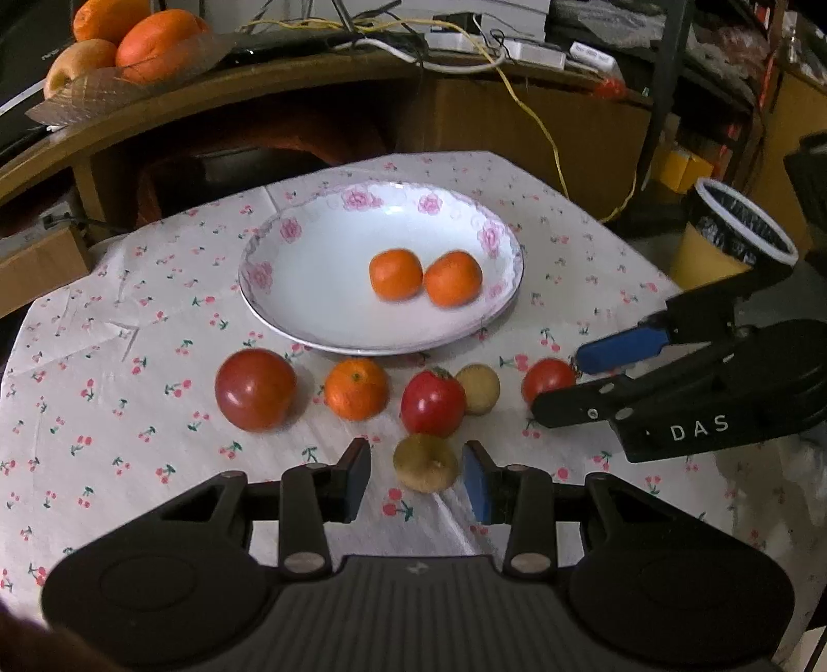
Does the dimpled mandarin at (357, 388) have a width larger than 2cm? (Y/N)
Y
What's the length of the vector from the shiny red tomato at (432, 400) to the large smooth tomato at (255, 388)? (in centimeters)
8.3cm
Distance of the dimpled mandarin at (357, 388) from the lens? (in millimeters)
186mm
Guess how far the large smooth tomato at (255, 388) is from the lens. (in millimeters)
169mm
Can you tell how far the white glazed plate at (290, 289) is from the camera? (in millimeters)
245mm
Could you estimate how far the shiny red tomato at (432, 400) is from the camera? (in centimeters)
17.5cm
